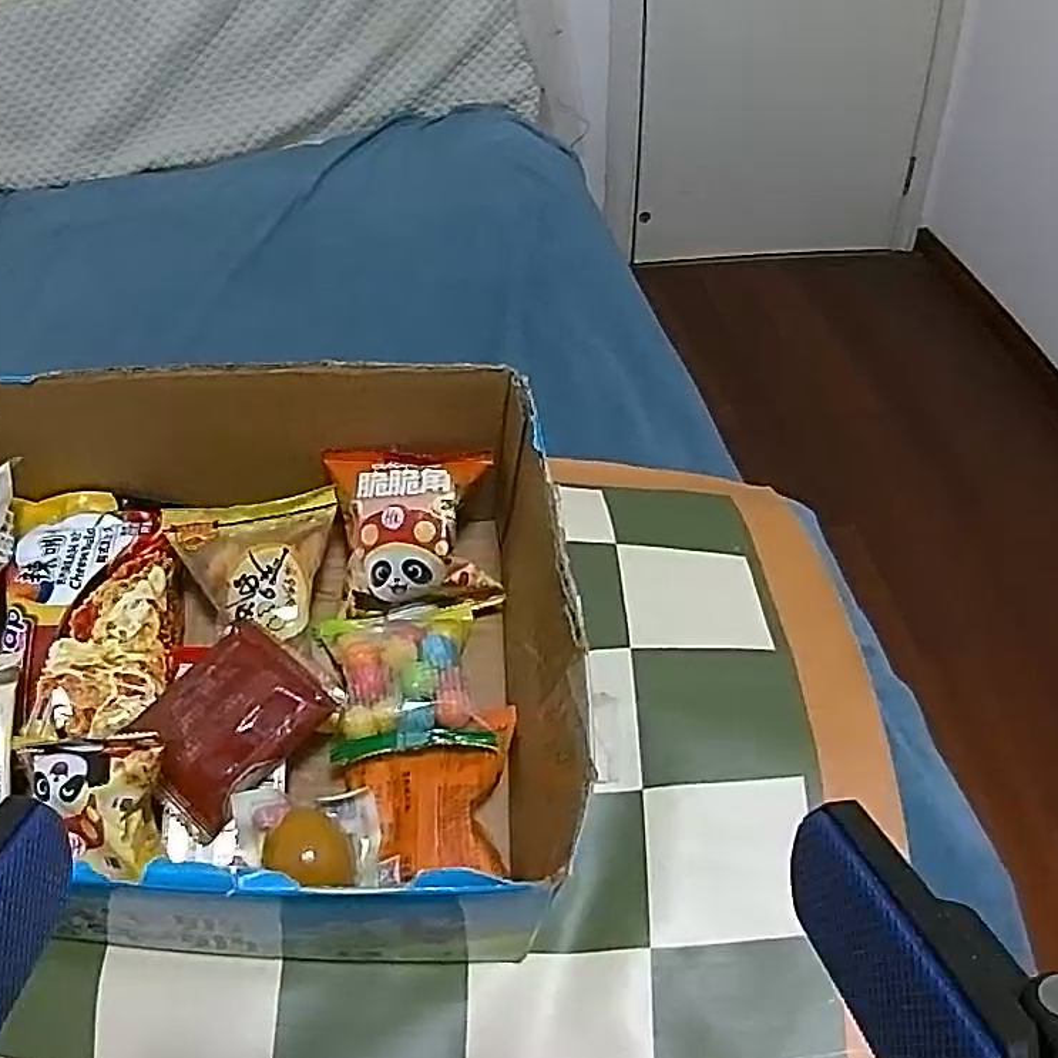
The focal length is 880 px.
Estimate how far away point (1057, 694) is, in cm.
124.6
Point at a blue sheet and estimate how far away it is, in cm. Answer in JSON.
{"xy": [279, 272], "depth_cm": 125.3}
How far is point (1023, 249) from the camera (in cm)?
166.3
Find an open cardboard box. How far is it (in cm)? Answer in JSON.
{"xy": [550, 642], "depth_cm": 35.4}
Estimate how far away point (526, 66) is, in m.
1.56
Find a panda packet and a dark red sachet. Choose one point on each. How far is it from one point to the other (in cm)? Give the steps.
Panda packet: at (415, 529), depth ≈ 42.5 cm
Dark red sachet: at (244, 714), depth ≈ 37.1 cm
Gap in the image plane ≈ 11.0 cm
Depth gap = 42.5 - 37.1 = 5.4 cm
Distance = sqrt(gap in the image plane^2 + depth gap^2) = sqrt(11.0^2 + 5.4^2) = 12.3 cm
